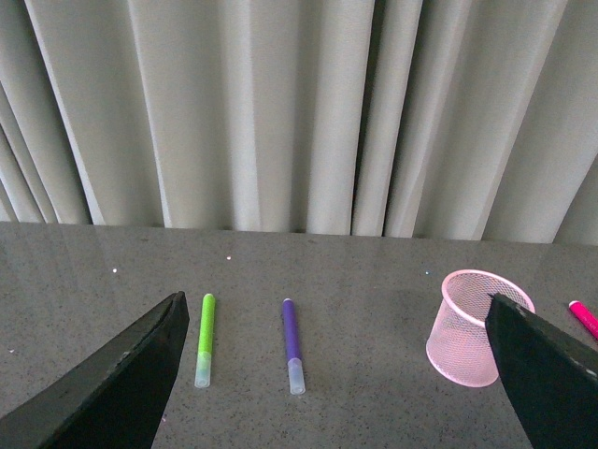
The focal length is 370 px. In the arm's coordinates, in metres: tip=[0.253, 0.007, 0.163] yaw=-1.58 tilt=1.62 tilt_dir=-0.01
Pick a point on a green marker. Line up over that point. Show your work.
Green marker: at (204, 340)
Where the gripper would land: below the image
Offset right in the image ≈ -0.110 m
Offset up in the image ≈ 0.244 m
Image right, in the arm's axes = (cos(yaw), sin(yaw)) = (cos(-1.58), sin(-1.58)) = (-0.009, -1.000)
Image up, in the arm's axes = (-sin(yaw), cos(yaw)) = (1.000, -0.009)
Move = offset right × image right + offset up × image up = -0.110 × (-0.009, -1.000) + 0.244 × (1.000, -0.009) = (0.245, 0.108) m
Target = tip + move = (0.253, 0.007) + (0.245, 0.108) = (0.498, 0.115) m
Length of the move = √(0.245² + 0.108²) = 0.268 m
Lined up before moving (within 0.02 m)? 0.268 ≥ 0.02, so no
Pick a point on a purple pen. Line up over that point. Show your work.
Purple pen: at (292, 346)
Where the gripper would land: below the image
Offset right in the image ≈ -0.008 m
Offset up in the image ≈ 0.240 m
Image right, in the arm's axes = (cos(yaw), sin(yaw)) = (cos(-1.58), sin(-1.58)) = (-0.009, -1.000)
Image up, in the arm's axes = (-sin(yaw), cos(yaw)) = (1.000, -0.009)
Move = offset right × image right + offset up × image up = -0.008 × (-0.009, -1.000) + 0.240 × (1.000, -0.009) = (0.240, 0.006) m
Target = tip + move = (0.253, 0.007) + (0.240, 0.006) = (0.493, 0.013) m
Length of the move = √(0.240² + 0.006²) = 0.240 m
Lined up before moving (within 0.02 m)? 0.240 ≥ 0.02, so no
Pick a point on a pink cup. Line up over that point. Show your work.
Pink cup: at (472, 327)
Where the gripper would land: below the image
Offset right in the image ≈ 0.167 m
Offset up in the image ≈ 0.199 m
Image right, in the arm's axes = (cos(yaw), sin(yaw)) = (cos(-1.58), sin(-1.58)) = (-0.009, -1.000)
Image up, in the arm's axes = (-sin(yaw), cos(yaw)) = (1.000, -0.009)
Move = offset right × image right + offset up × image up = 0.167 × (-0.009, -1.000) + 0.199 × (1.000, -0.009) = (0.197, -0.169) m
Target = tip + move = (0.253, 0.007) + (0.197, -0.169) = (0.450, -0.162) m
Length of the move = √(0.197² + (-0.169)²) = 0.260 m
Lined up before moving (within 0.02 m)? 0.260 ≥ 0.02, so no
